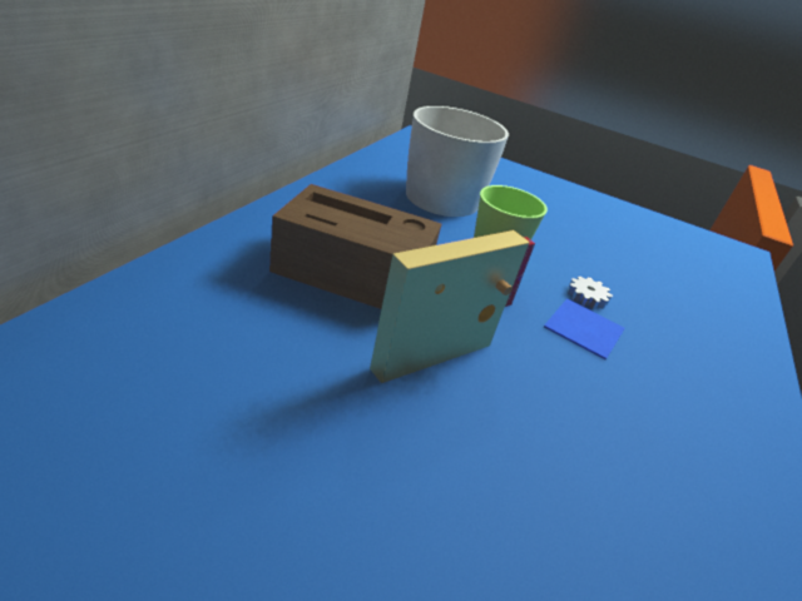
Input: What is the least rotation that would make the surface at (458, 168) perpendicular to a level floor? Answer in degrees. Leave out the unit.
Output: 4
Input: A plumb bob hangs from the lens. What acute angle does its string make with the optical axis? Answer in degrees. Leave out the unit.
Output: 54
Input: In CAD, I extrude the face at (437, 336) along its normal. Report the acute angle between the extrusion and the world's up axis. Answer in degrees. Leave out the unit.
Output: 90
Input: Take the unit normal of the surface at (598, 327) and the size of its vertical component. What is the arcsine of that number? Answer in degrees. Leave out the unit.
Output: 90
